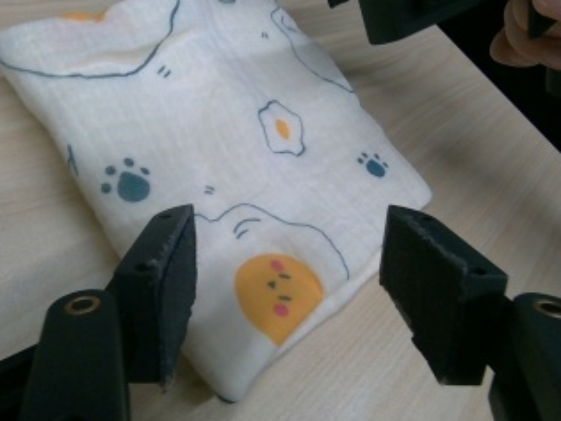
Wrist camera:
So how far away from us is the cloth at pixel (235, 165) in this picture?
0.152 metres.
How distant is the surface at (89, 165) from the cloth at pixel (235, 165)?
0.055 metres.
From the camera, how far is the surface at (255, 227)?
0.144 metres.
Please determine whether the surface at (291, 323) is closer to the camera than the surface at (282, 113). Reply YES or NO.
YES.
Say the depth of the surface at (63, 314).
0.059 metres.
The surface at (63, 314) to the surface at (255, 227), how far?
0.089 metres.
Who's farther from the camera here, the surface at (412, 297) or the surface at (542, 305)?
The surface at (412, 297).
